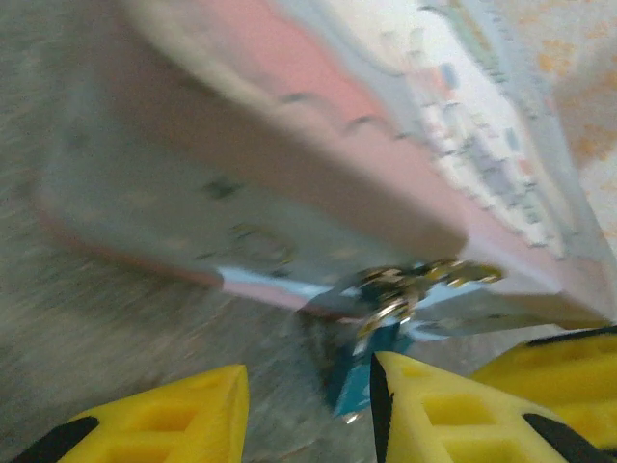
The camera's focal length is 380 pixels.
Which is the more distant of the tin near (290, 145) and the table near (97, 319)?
The table.

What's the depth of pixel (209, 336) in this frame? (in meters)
0.110 m.

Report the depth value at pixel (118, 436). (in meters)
0.061 m.

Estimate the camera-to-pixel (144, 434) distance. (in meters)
0.061 m.

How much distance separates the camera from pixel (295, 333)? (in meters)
0.131 m.

